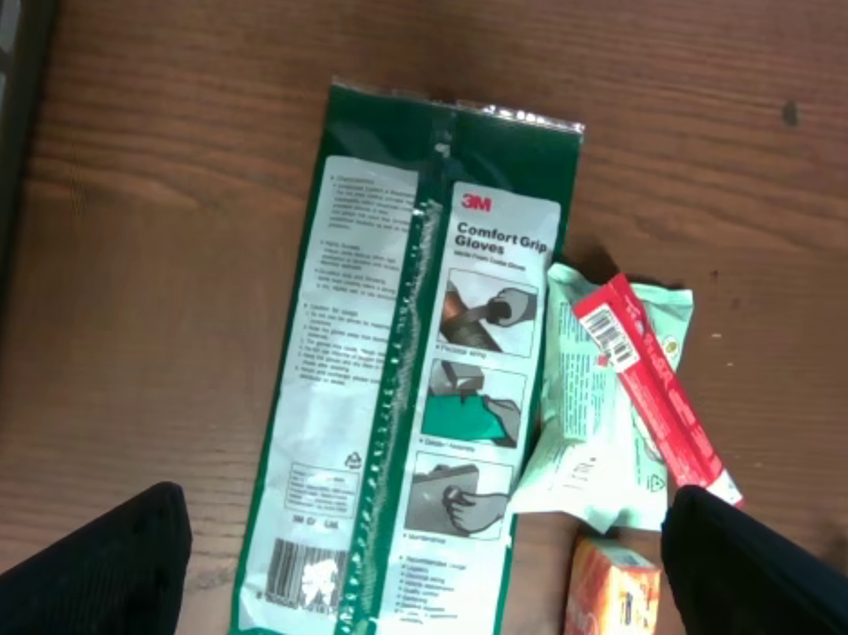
Determine the left-right offset of the red stick packet at 612,317 from the fingertips. (Unit: centimeters) No need to be exact. Answer: 9 centimetres right
How far off are the gripper fingertips from the pale green pouch at 595,471 (centimeters)? No need to be exact. Answer: 21 centimetres
How far forward until the jaws are level with the red stick packet at 612,317 (centimeters)? No need to be exact. Answer: 18 centimetres
